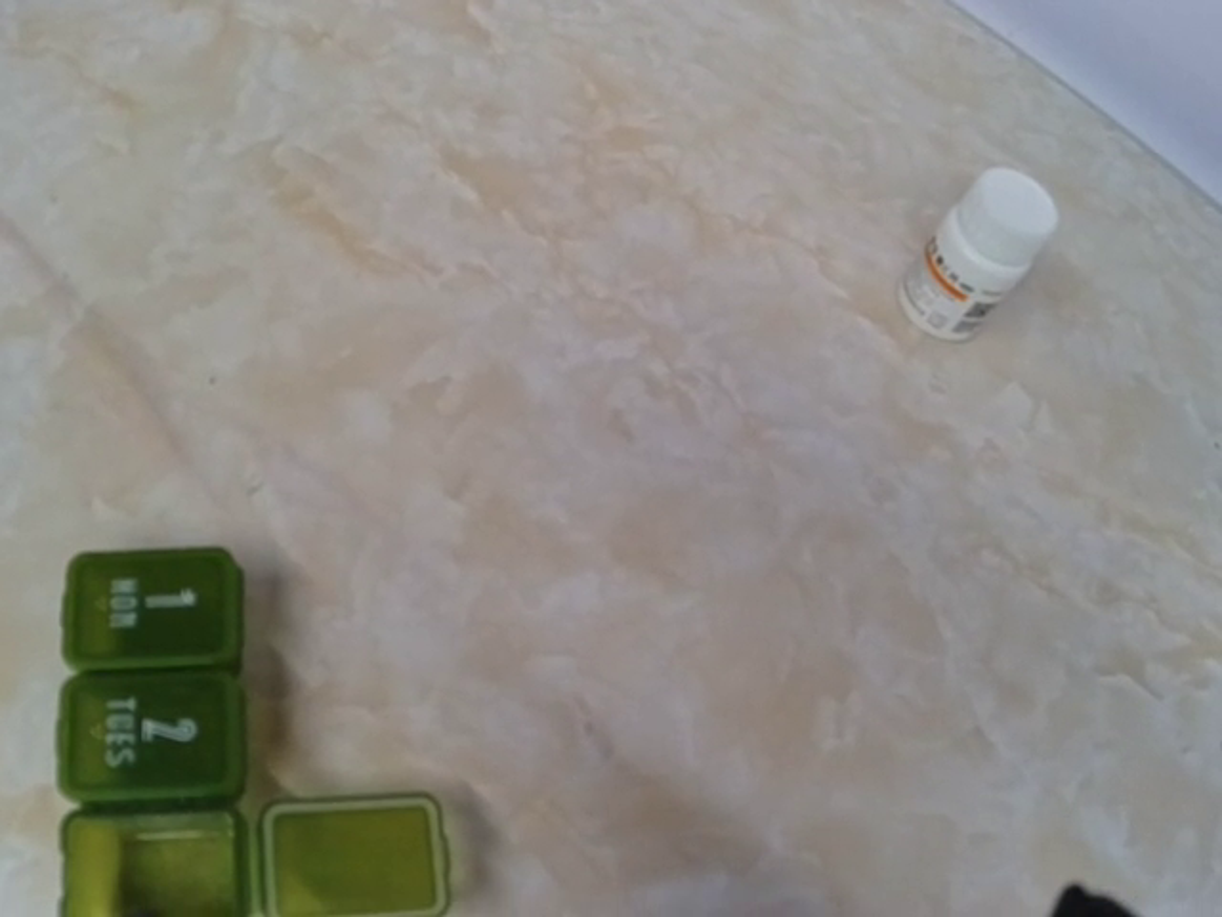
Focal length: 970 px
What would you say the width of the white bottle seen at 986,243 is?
3.1 centimetres
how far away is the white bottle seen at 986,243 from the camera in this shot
29.2 centimetres
